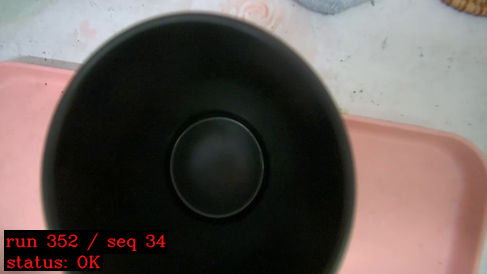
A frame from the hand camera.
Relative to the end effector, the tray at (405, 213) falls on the right.
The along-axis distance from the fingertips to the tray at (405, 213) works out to 41 millimetres.
